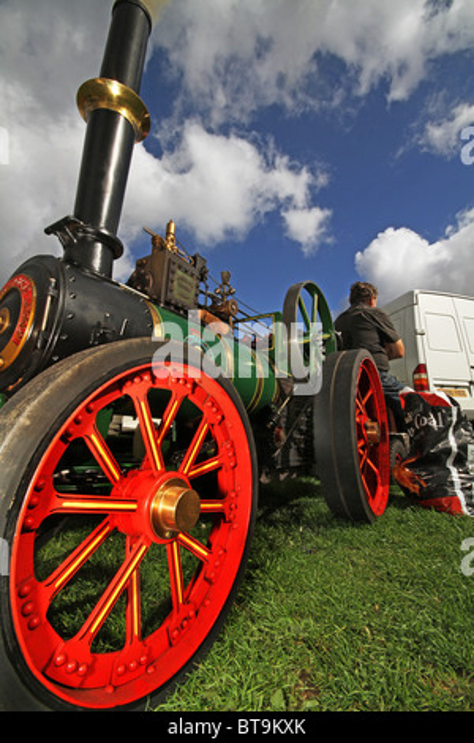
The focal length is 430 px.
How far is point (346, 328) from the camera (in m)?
2.444
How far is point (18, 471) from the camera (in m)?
0.641
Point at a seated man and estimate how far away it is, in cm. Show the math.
Location: (373, 339)
Opposite edges: (353, 285), (403, 426)
Size in the image = √((403 − 353)² + (426 − 285)²) = 150 px
Real size ≈ 82.4 cm
Depth = focal length × real size / size in the image = 430 × 82.4 / 150 = 236.2 cm
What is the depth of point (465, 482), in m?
1.900
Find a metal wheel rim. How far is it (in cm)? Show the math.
Location: (130, 519)
Opposite edges: (76, 705), (193, 377)
Size in the image = √((193 − 76)² + (705 − 377)²) = 348 px
Real size ≈ 64.4 cm
Depth = focal length × real size / size in the image = 430 × 64.4 / 348 = 79.6 cm
